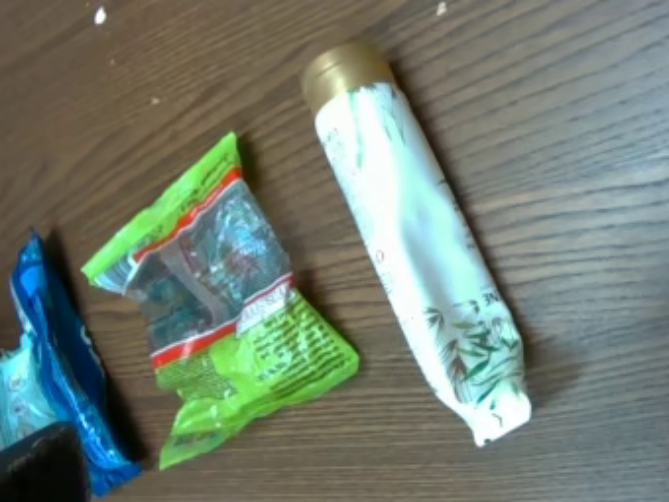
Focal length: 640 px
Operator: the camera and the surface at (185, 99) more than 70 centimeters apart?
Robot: No.
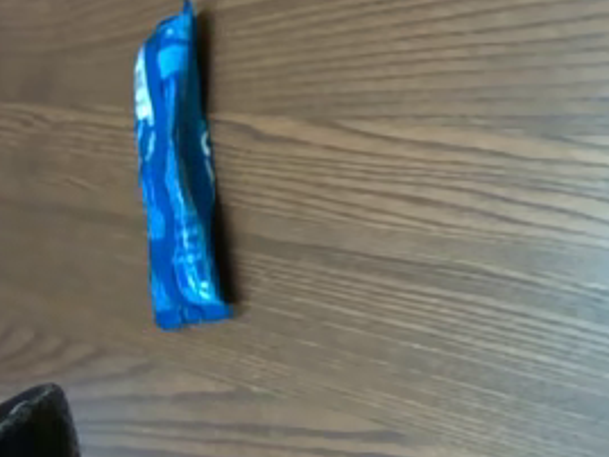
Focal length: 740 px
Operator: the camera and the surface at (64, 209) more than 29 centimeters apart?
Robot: Yes.
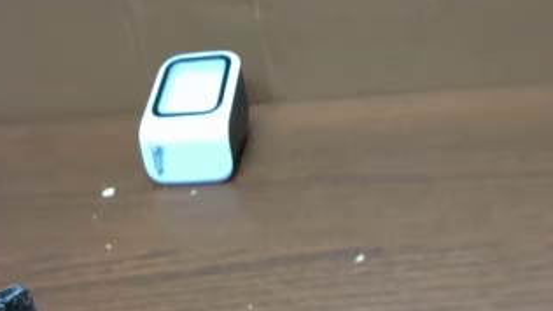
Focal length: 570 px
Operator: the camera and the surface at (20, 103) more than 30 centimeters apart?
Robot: Yes.
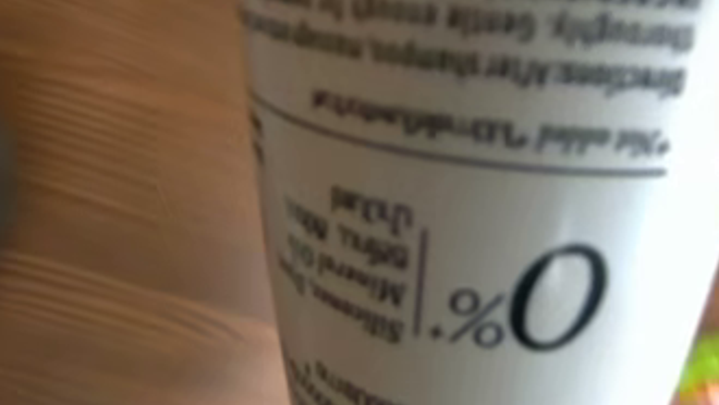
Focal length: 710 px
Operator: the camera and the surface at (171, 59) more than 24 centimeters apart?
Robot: Yes.
